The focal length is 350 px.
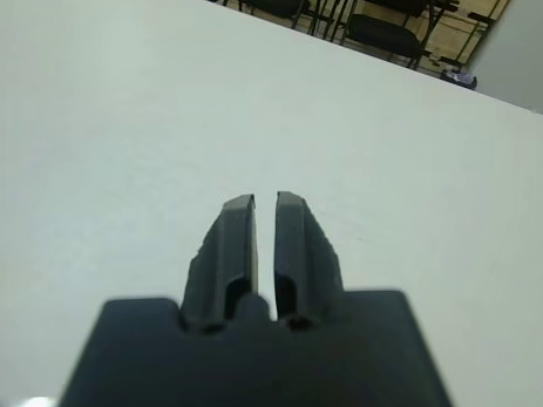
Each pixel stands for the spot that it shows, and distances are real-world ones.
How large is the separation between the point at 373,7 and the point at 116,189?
2355 mm

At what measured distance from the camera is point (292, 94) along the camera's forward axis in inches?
14.64

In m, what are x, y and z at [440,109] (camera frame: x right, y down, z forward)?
(0.209, -0.116, 0.440)

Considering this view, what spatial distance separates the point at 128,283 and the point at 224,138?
0.150 m

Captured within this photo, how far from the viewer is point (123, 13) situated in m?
0.441

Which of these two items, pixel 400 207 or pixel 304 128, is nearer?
pixel 400 207

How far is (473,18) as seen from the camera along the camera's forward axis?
2.068 metres

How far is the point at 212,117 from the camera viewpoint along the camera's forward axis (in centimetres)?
29.6

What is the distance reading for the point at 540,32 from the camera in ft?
6.219

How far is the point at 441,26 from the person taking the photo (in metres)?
2.112

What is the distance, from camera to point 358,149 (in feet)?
1.027

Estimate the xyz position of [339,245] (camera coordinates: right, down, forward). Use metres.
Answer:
(0.042, 0.026, 0.213)

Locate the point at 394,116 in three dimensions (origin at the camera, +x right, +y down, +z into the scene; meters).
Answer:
(0.135, -0.095, 0.388)

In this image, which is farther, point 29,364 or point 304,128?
point 304,128

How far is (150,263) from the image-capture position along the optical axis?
0.171 metres

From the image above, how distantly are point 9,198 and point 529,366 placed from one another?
0.931 feet

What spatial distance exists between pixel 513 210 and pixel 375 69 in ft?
0.962

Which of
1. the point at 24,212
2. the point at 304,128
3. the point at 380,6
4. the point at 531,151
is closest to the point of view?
the point at 24,212

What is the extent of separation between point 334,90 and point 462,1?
7.164 feet

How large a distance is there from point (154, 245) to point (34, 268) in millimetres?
53

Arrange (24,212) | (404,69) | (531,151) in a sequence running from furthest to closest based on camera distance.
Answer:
(404,69), (531,151), (24,212)

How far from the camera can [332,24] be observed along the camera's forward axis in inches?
88.09

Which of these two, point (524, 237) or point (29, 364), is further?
point (524, 237)
